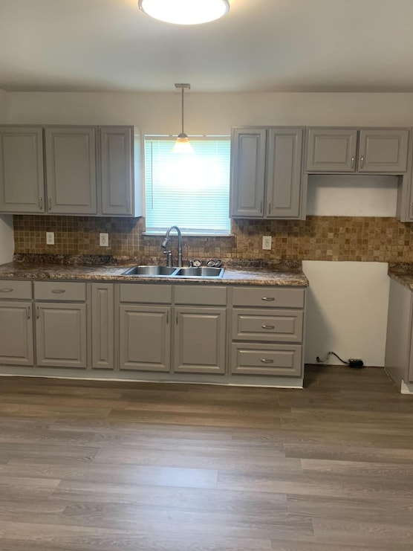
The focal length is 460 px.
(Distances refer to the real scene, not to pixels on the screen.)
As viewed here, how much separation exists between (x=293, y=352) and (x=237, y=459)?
45.8 inches

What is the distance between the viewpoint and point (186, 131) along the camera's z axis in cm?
404

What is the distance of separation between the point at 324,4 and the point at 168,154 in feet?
7.40

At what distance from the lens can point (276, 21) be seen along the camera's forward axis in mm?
2261

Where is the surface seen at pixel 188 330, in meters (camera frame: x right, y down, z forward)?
(-0.14, 0.44, 3.65)

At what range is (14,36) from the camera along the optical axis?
2.59 metres

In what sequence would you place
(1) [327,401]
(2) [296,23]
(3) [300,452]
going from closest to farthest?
(2) [296,23], (3) [300,452], (1) [327,401]

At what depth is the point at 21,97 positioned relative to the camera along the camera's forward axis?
161 inches

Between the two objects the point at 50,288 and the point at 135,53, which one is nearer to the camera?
the point at 135,53

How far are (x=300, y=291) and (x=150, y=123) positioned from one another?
2.00 m

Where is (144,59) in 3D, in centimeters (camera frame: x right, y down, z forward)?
(-41, -142, 297)

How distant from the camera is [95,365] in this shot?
3790 millimetres

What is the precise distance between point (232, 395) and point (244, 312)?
2.11 feet

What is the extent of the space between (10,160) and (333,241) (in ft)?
9.47

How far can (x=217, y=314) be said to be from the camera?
362 centimetres

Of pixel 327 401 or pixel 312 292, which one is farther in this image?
pixel 312 292

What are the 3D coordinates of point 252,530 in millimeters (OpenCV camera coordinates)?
(210, 1168, 2118)

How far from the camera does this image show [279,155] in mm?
3704

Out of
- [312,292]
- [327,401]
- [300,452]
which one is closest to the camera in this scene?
[300,452]

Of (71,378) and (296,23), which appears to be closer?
(296,23)

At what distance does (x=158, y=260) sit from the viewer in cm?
420

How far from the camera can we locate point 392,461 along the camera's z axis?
266 cm

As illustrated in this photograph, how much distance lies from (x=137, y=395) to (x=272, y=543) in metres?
1.72
